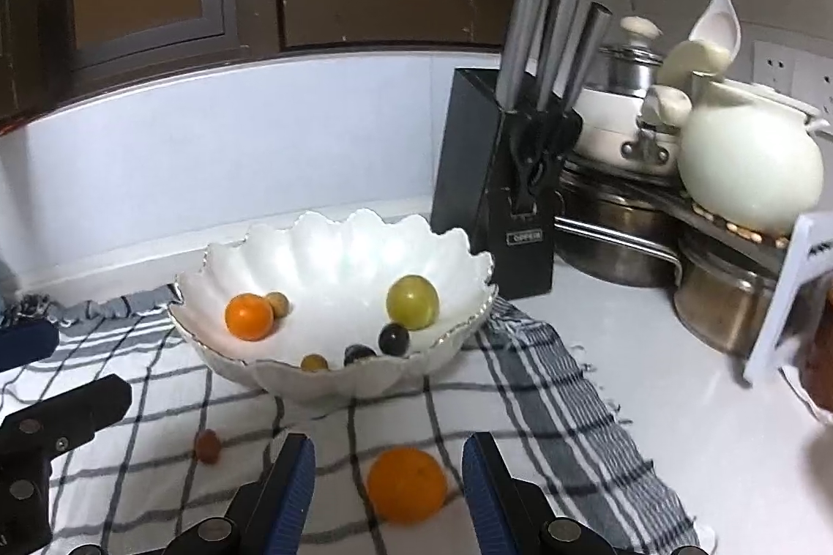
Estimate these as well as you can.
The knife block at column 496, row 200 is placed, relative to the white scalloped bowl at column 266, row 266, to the right in this shot.
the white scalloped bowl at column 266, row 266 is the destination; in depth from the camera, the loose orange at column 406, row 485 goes farther
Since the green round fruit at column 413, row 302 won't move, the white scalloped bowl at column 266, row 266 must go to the right in the image to meet it.
